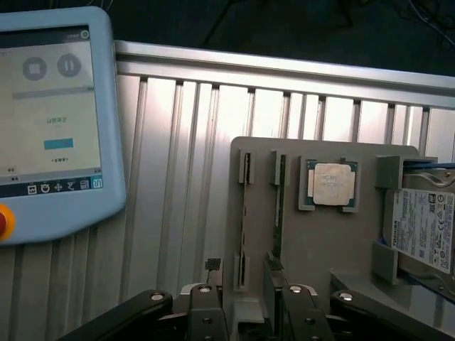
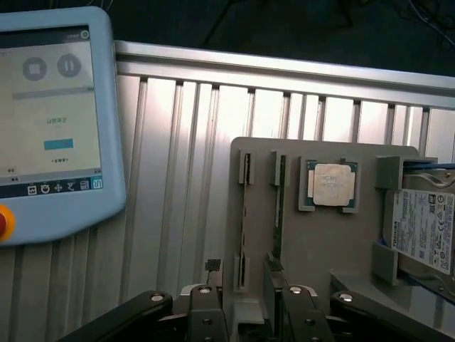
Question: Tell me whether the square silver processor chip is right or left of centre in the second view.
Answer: right

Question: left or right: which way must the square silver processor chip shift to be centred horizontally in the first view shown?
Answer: left

